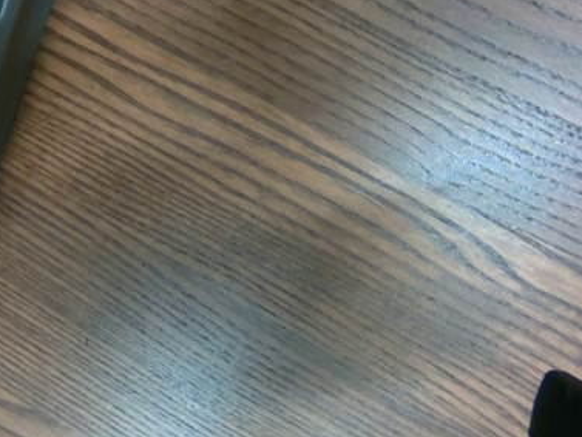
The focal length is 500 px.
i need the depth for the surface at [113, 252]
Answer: Roughly 0.195 meters.
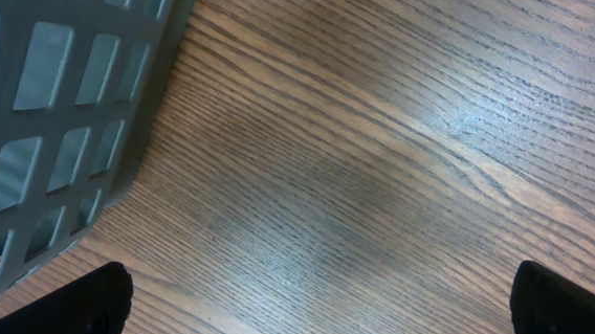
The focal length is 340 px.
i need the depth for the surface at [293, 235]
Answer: Roughly 0.202 meters.
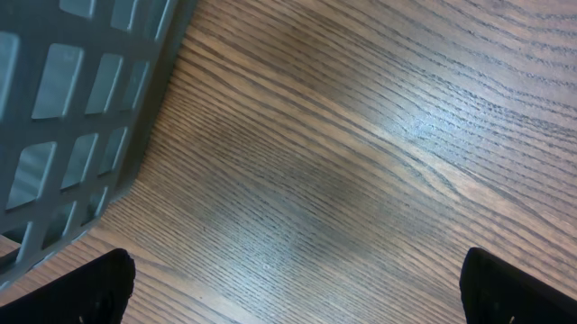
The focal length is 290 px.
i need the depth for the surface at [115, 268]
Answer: Roughly 0.084 meters.
